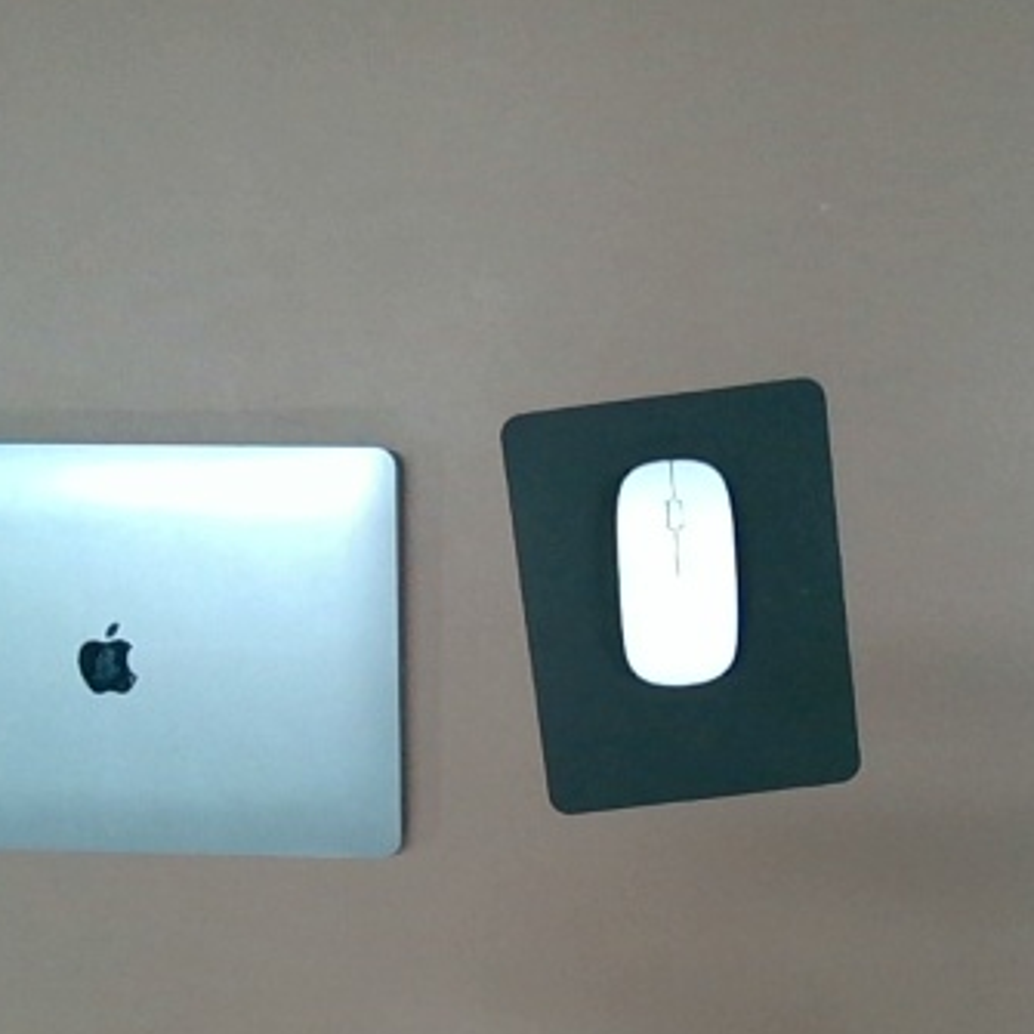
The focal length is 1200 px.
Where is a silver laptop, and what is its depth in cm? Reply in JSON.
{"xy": [87, 646], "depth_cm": 61.3}
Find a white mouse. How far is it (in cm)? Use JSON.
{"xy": [677, 526], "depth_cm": 58.9}
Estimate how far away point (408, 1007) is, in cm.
64.6
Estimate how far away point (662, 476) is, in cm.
59.2
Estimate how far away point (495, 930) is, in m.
0.64
